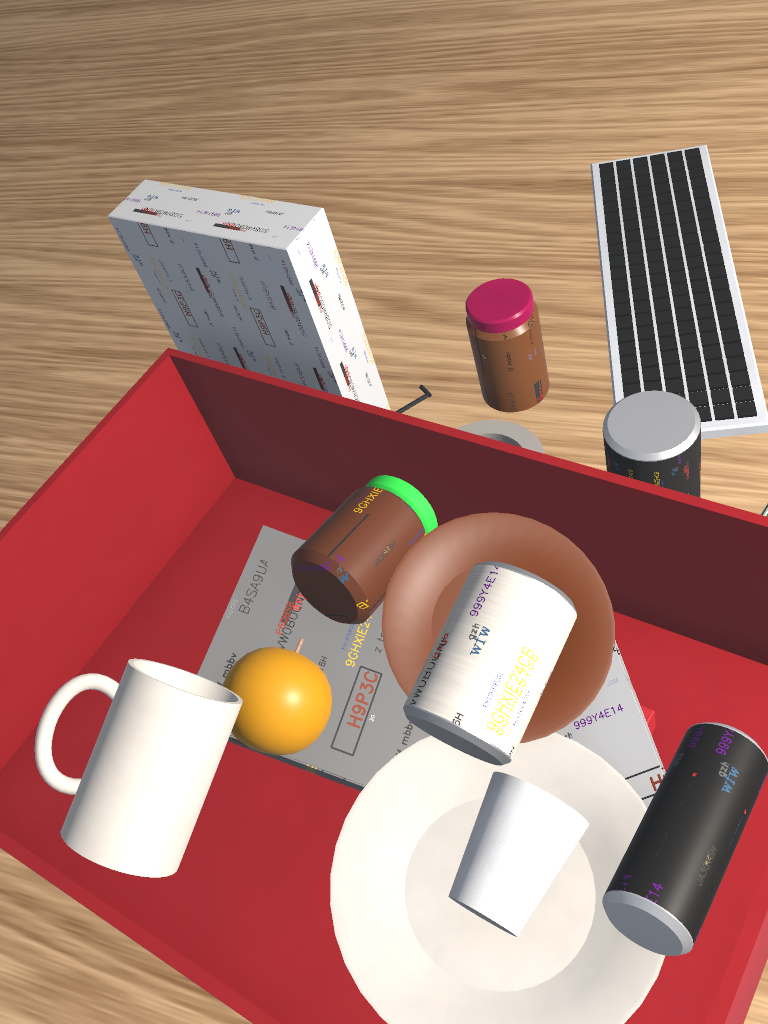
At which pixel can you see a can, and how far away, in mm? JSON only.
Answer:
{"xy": [655, 441], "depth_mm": 770}

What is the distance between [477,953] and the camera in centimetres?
61.4

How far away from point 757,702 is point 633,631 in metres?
0.11

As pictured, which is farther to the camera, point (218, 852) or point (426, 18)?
point (426, 18)

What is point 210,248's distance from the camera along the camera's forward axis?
0.79m

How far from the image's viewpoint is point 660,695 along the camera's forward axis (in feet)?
2.48

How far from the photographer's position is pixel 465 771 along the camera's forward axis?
676 millimetres

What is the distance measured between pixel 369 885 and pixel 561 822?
0.13 metres

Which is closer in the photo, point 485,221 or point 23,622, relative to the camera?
point 23,622

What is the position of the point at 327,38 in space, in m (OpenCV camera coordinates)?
(-0.087, -0.731, 1.559)

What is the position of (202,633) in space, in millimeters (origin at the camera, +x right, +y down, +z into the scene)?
(-161, 108, 895)

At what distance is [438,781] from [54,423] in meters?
0.67

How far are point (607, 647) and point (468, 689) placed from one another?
135 mm

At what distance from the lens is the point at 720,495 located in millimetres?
859

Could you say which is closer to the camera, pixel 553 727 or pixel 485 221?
pixel 553 727

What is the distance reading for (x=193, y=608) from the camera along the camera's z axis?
915mm

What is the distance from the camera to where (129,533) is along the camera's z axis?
903 mm

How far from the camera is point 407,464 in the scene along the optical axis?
80.6 centimetres
